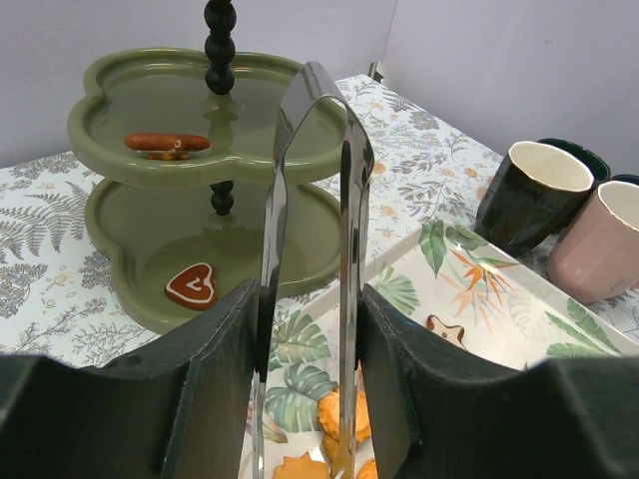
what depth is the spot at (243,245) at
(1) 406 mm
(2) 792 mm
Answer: (1) 406 mm
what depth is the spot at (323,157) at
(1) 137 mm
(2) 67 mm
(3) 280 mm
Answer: (3) 280 mm
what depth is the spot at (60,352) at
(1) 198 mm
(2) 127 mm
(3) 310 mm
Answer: (3) 310 mm
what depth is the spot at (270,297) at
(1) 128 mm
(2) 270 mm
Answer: (1) 128 mm
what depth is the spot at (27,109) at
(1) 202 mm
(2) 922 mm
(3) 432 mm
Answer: (3) 432 mm
